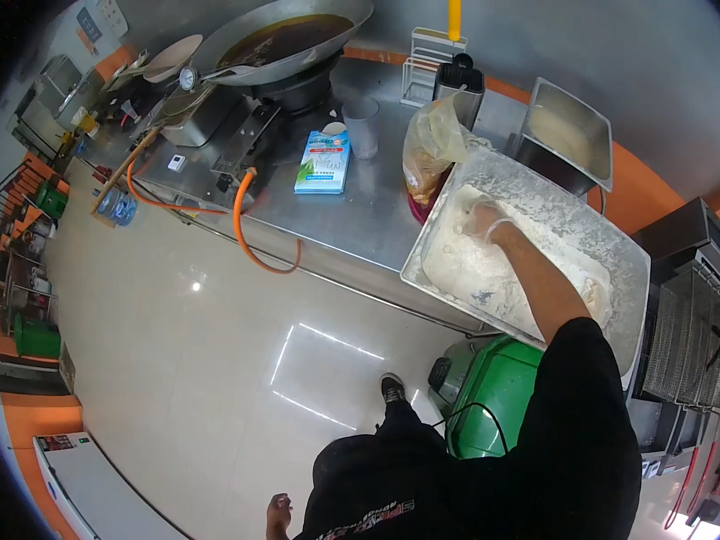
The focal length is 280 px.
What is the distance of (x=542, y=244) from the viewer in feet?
1.78

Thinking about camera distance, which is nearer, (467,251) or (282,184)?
(467,251)

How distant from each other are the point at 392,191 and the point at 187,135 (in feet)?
2.19

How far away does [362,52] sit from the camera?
83.8cm

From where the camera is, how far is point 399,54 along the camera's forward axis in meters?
0.82

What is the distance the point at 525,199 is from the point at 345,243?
415mm

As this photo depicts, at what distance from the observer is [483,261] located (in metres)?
0.53

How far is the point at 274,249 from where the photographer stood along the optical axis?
54.72 inches

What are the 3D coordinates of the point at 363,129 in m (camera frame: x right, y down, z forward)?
(0.003, -0.322, 0.578)

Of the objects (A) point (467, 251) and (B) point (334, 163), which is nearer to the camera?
(A) point (467, 251)

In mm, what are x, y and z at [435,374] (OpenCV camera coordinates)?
(349, 496, 1203)

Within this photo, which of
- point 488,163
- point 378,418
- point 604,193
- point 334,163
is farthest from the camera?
point 378,418

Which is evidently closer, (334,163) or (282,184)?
(334,163)

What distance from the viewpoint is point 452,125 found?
14.63 inches

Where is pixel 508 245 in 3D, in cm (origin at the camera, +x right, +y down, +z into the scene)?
(24.8, -4.2, 41.3)

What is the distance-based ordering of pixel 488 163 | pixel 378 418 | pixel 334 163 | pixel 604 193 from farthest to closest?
pixel 378 418, pixel 604 193, pixel 334 163, pixel 488 163

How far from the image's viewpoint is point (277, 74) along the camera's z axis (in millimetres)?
504

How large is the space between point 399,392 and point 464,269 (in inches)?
34.74

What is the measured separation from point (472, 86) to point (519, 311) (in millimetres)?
477

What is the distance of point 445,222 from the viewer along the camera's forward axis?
56.9 centimetres

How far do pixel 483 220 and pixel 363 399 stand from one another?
1.08m

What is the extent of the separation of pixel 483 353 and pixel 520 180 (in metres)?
0.44

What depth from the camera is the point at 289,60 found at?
44.6 cm
